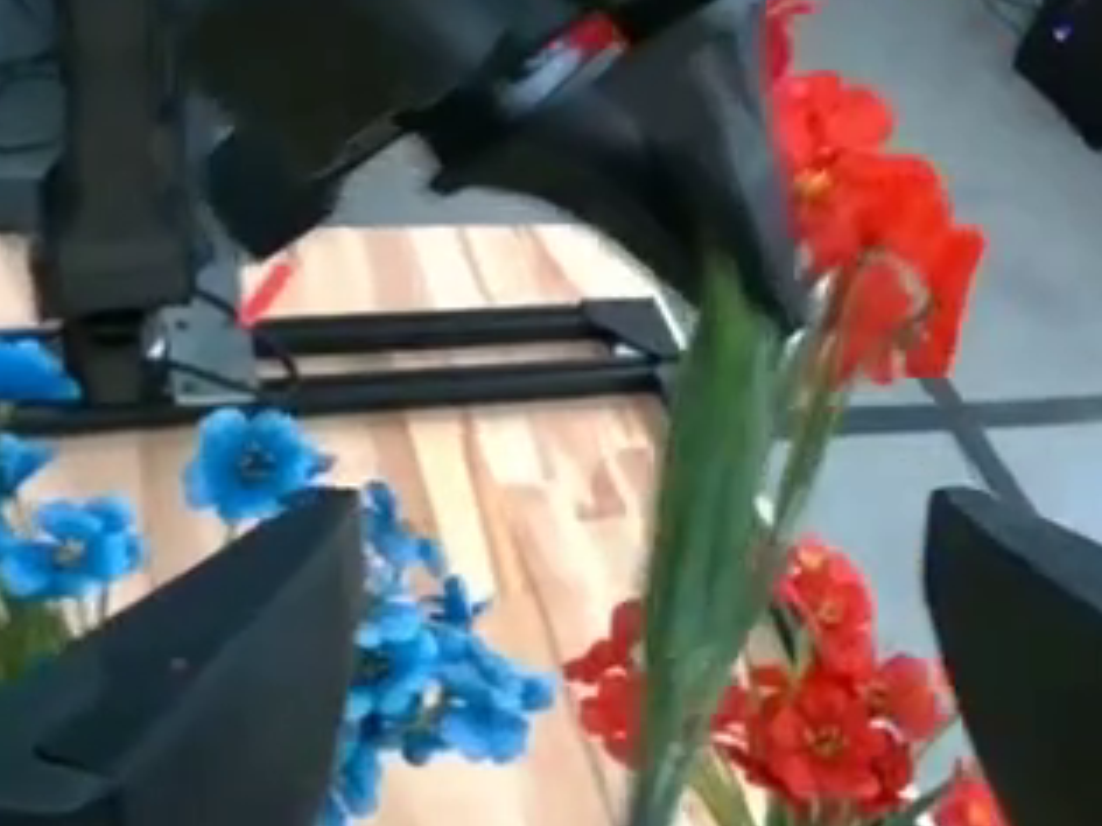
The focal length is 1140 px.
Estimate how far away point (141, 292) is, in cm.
60.7
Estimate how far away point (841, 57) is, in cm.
318.5
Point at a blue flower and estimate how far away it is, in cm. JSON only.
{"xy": [257, 463], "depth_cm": 31.8}
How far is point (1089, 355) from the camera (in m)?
2.442
